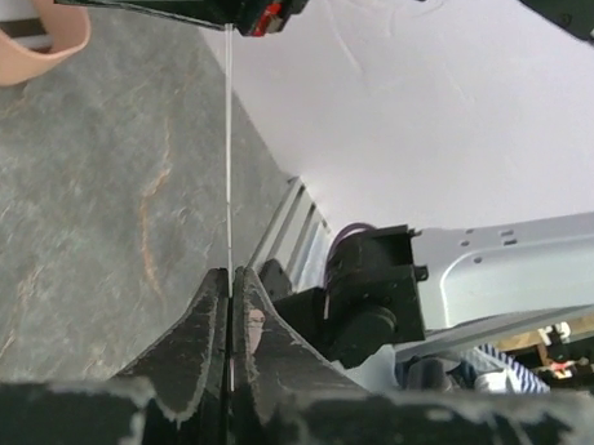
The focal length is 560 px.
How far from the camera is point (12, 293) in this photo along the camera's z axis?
27.6cm

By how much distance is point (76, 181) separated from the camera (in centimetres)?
35.3

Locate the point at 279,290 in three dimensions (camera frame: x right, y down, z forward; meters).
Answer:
(-0.018, 0.066, 0.541)

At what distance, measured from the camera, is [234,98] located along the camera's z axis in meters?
0.661

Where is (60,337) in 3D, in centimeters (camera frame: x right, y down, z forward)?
(-13.0, 6.3, 29.4)

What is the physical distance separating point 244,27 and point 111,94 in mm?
212

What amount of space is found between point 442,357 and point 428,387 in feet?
0.182

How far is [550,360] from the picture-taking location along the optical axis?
4.320 ft

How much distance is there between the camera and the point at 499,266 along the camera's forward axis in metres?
0.392

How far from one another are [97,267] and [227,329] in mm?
266

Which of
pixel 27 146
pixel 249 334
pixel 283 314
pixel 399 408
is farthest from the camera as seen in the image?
pixel 283 314

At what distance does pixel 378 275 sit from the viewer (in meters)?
0.407

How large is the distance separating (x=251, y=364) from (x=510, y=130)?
664 mm

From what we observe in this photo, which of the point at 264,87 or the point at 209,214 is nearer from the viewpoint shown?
the point at 209,214

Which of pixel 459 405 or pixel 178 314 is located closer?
pixel 459 405

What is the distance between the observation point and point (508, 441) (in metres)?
0.033

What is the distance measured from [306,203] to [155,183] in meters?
0.326

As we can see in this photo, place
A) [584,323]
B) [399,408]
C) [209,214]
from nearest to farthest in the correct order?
[399,408]
[209,214]
[584,323]

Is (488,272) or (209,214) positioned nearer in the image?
(488,272)

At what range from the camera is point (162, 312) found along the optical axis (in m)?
0.382

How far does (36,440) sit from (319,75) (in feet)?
2.244

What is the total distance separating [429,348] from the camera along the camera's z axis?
31.51 inches

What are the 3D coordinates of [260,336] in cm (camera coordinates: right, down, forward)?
(-0.7, 2.0, 9.7)
